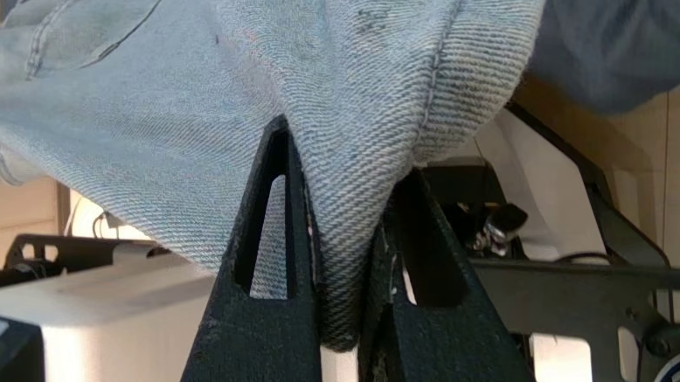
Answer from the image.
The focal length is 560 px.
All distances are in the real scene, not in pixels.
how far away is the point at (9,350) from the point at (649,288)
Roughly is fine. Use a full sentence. The vector from the point at (649,288) to the point at (9,350) has a length of 357 millimetres.
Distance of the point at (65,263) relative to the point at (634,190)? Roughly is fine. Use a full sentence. The distance separating the point at (634,190) and the point at (65,263) is roughly 806 millimetres.
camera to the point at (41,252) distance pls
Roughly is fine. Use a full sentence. The point at (41,252) sits 674 millimetres from the camera.
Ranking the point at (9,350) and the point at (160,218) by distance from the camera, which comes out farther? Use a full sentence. As for the point at (9,350) and the point at (160,218), the farther away is the point at (9,350).
